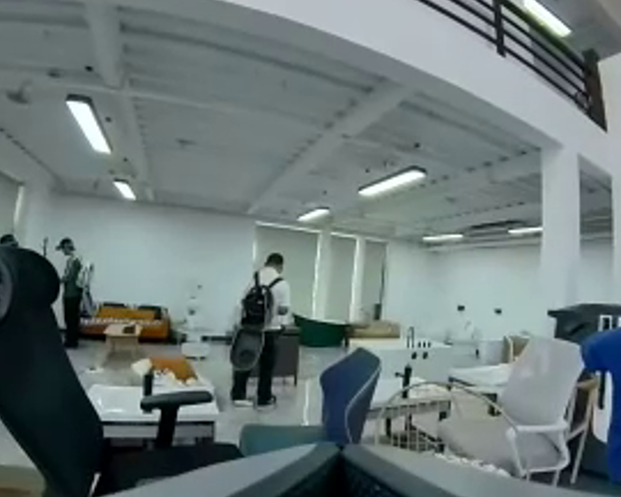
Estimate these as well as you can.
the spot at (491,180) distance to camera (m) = 3.67
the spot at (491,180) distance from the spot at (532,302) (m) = 2.45
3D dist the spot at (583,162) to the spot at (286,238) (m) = 4.39
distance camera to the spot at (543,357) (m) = 1.42
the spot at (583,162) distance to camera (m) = 2.61
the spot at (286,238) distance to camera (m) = 5.89
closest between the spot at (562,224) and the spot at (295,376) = spot at (562,224)
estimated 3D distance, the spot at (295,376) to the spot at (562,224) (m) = 3.51
